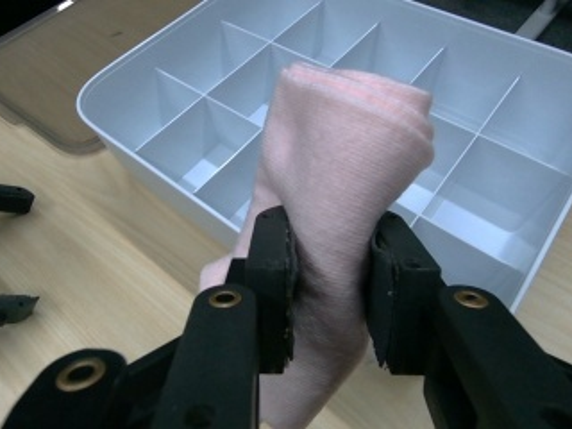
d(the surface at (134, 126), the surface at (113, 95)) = 3 cm
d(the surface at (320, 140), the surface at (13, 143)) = 40 cm
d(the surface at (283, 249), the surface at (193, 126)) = 25 cm
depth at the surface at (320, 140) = 8 cm
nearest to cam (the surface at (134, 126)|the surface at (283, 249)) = The surface at (283, 249)
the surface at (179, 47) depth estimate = 33 cm
